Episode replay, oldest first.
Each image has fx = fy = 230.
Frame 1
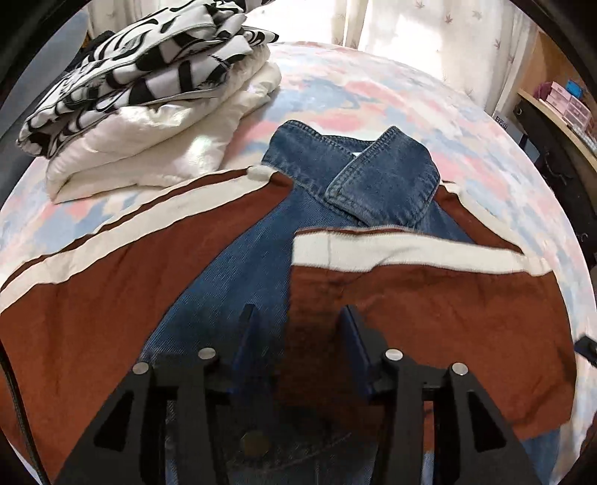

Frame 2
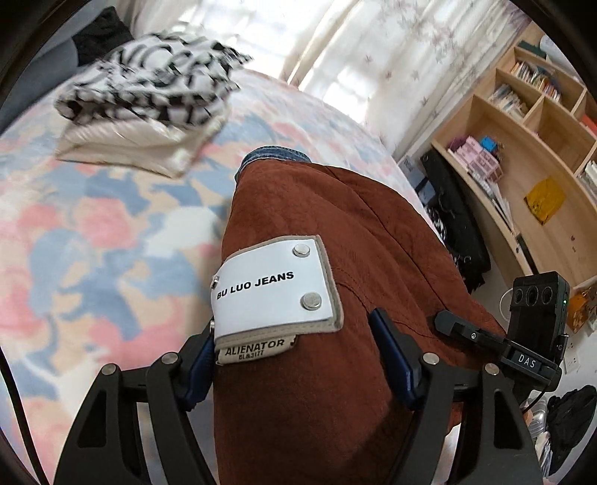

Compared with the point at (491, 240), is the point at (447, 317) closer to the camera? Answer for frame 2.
yes

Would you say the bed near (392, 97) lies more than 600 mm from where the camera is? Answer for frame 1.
no

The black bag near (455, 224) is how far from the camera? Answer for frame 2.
I'd estimate 951 mm.

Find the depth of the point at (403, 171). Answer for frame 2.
Roughly 1339 mm.

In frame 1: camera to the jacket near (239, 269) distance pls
The jacket near (239, 269) sits about 147 mm away.

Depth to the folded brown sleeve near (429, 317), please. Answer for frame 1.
It's 137 mm away.

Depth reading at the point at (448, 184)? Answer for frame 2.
The depth is 992 mm.

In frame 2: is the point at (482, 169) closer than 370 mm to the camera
no

